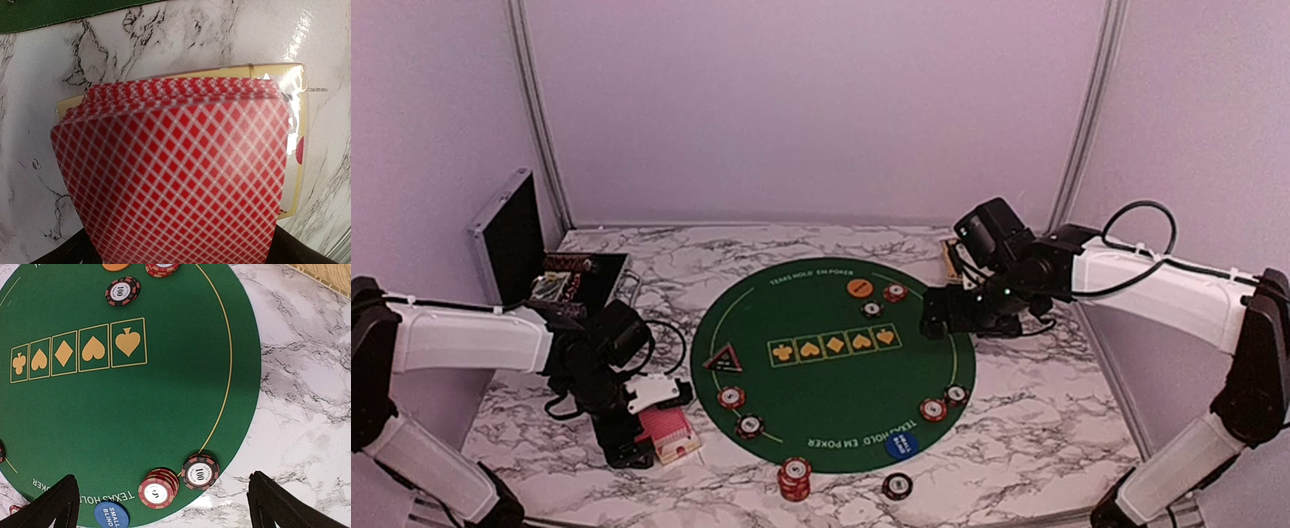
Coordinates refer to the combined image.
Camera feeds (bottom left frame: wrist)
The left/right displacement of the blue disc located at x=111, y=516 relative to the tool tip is 6 cm left.
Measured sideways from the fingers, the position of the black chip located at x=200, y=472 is 4 cm right.
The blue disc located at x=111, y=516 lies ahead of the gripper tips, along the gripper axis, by 6 cm.
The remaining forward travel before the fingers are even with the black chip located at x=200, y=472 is 8 cm.
